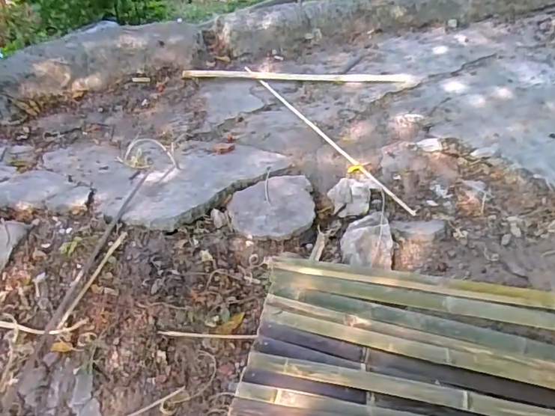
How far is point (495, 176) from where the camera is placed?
46.67 inches

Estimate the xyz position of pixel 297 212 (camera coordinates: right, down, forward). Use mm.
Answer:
(46, 9, 1046)

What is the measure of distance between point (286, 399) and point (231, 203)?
523 millimetres

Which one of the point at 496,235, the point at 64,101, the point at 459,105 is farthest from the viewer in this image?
the point at 64,101

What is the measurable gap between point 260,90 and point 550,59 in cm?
108.0

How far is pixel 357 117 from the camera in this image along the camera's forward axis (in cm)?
147.1

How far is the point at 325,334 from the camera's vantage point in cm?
79.6

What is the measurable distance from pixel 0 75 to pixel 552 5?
2.238 m

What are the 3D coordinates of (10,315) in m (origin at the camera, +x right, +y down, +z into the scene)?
(-0.501, 0.202, 0.871)

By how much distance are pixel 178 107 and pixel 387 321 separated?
1.053 meters

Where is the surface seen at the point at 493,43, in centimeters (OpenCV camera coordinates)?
(85.1, -64.9, 182.2)

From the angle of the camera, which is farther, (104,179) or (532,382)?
(104,179)

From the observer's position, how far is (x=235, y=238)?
1015mm

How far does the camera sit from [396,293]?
2.839ft

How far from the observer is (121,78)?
5.593 ft

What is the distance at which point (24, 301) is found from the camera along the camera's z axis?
0.899 meters

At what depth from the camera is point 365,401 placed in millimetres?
701

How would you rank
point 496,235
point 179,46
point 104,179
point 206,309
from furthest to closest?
point 179,46, point 104,179, point 496,235, point 206,309

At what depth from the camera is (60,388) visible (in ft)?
2.607

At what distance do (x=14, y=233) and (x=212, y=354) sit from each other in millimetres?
511

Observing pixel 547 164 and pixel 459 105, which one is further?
pixel 459 105

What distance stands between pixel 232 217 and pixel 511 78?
1.177 metres
